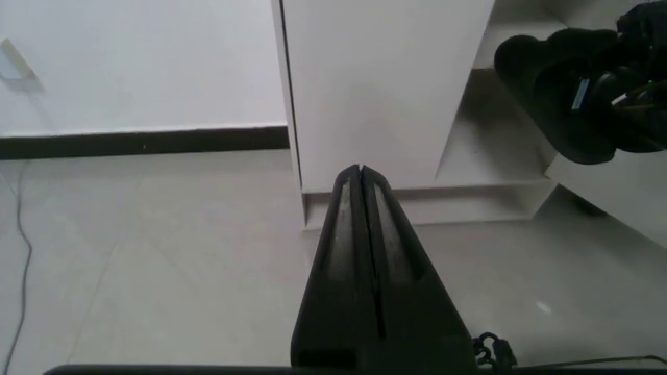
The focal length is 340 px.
[INFO] the spot at x=294, y=194 distance from viewpoint: 655 mm
[INFO] line length the spot at x=150, y=114 to the spot at x=29, y=135: 249 mm
[INFO] the spot at x=113, y=311 depth estimate: 528 mm
[INFO] the spot at x=79, y=256 depth from viewpoint: 580 mm
[INFO] measured depth of the spot at x=150, y=114: 639 mm
